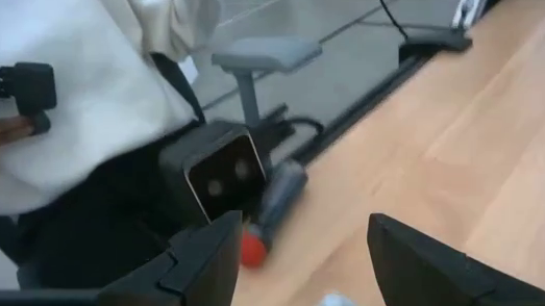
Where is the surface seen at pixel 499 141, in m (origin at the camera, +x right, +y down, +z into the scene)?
(0.137, -0.007, 0.199)

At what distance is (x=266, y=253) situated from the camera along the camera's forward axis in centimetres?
16.6

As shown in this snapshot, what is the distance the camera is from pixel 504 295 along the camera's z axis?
0.056 meters

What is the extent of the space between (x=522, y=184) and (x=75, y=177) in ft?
1.726

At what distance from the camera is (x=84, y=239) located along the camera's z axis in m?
0.516

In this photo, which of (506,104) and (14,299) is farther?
(506,104)

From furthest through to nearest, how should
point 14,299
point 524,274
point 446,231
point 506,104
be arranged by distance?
point 506,104
point 446,231
point 524,274
point 14,299

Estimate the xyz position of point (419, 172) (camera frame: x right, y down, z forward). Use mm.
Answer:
(86, 11, 195)

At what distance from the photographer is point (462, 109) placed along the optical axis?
23.4 centimetres

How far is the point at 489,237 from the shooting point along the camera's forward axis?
0.150 m

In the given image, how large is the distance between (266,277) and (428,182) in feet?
0.339

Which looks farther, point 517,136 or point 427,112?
point 427,112

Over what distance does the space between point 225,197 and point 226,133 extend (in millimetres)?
34

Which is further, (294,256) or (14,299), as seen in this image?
(294,256)

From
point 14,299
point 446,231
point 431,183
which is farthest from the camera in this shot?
point 431,183

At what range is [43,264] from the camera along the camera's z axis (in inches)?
20.69

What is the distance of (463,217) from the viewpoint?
162 millimetres

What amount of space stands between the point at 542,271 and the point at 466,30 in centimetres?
28.3

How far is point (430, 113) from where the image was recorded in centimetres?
23.9

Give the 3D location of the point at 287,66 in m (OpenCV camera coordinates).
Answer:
(0.024, -0.139, 0.548)

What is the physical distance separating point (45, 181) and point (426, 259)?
1.795 ft

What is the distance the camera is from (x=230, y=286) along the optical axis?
0.300ft

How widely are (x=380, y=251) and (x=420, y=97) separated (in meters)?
0.198
